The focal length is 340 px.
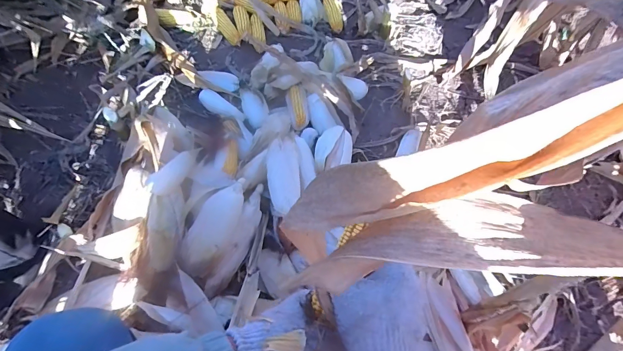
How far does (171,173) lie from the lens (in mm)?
765

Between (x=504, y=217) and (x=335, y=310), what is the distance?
20.1cm

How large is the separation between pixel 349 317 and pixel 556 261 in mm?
198

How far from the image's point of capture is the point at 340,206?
20.1 cm

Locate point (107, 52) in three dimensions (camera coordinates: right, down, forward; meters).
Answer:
(-0.656, -0.396, 1.091)

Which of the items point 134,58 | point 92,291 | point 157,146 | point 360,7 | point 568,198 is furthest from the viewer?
point 360,7

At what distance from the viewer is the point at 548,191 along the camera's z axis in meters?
0.925

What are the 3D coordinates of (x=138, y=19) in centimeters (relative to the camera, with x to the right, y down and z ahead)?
(-62.4, -56.1, 122.0)

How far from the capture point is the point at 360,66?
1.049 m

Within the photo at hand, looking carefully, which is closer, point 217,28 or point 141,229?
point 141,229

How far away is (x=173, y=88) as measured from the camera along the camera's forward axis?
3.426 ft

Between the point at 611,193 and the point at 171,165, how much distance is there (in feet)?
3.776

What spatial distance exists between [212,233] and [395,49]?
0.899m

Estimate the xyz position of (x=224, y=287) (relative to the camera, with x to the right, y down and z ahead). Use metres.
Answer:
(-0.194, 0.250, 0.758)

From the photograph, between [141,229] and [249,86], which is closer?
[141,229]

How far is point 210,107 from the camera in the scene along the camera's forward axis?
102.5 cm

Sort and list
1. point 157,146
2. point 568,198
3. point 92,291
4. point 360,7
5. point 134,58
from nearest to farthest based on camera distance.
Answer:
1. point 92,291
2. point 157,146
3. point 568,198
4. point 134,58
5. point 360,7

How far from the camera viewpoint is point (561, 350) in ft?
2.420

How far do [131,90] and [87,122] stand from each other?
15.9 centimetres

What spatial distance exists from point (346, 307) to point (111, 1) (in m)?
1.447

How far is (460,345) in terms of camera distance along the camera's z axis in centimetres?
59.9

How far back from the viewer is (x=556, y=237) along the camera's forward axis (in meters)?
0.168

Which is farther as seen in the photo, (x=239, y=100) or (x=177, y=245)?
(x=239, y=100)
